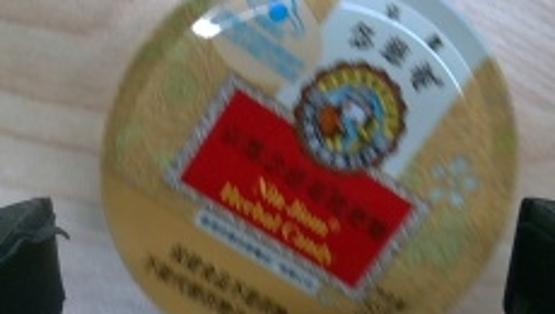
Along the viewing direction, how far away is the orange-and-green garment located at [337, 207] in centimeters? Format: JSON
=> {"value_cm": null}
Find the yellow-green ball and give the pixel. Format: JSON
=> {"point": null}
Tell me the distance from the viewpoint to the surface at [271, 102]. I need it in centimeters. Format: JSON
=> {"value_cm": 8.3}
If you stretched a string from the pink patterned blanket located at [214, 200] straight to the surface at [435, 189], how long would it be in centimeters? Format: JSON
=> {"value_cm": null}
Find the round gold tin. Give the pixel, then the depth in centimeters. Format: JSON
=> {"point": [310, 158], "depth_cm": 8.5}
